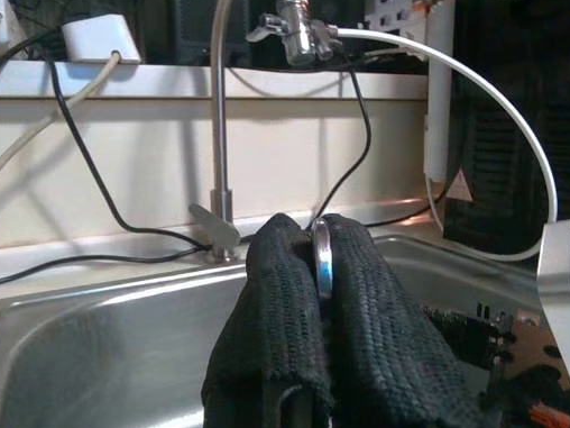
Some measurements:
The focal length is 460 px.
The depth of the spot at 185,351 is 511 millimeters.
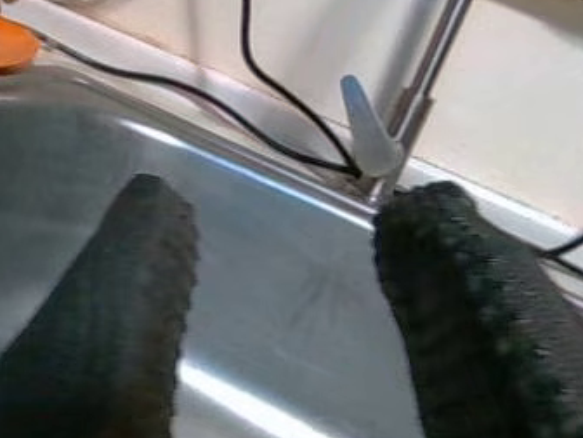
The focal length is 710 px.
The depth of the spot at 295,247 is 504 millimeters.
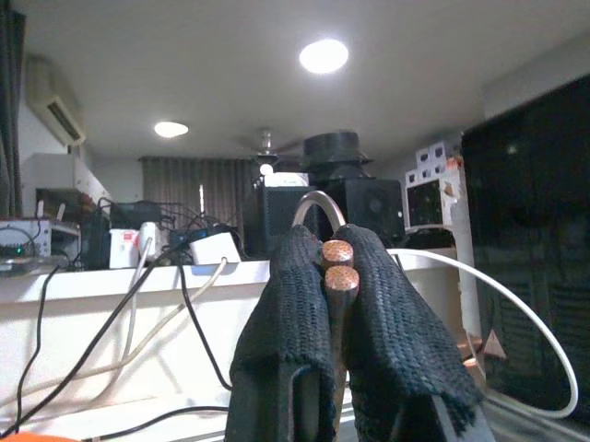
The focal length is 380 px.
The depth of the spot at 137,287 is 519 millimeters.
